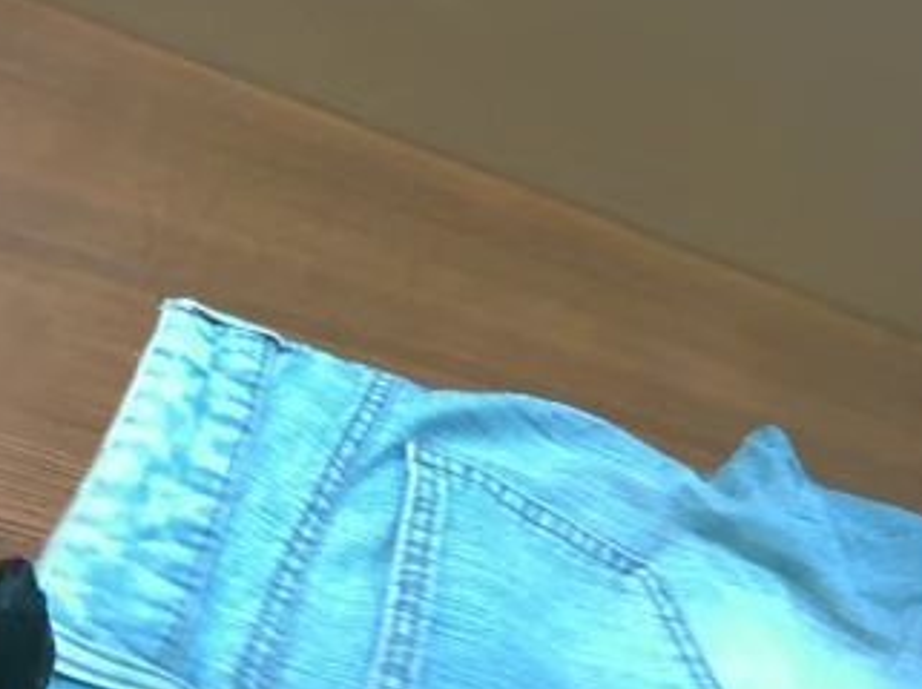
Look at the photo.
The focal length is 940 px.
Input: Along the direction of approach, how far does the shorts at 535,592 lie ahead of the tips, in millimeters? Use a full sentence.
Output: For the fingertips to be even with the shorts at 535,592, the arm must advance 181 millimeters.
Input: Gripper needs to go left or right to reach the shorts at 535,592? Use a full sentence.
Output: To bring the tool in line with the shorts at 535,592, nudge it right.
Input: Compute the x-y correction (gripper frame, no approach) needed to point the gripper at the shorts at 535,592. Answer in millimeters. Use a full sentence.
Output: The sideways and vertical offset from the gripper's axis to the shorts at 535,592 is 11 millimeters right and 177 millimeters down.
